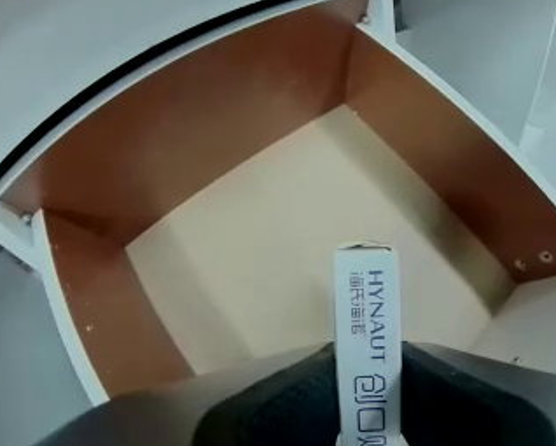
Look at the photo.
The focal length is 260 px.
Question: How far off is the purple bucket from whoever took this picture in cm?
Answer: I can't spot any purple bucket.

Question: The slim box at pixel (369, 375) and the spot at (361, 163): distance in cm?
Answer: about 19.3 cm

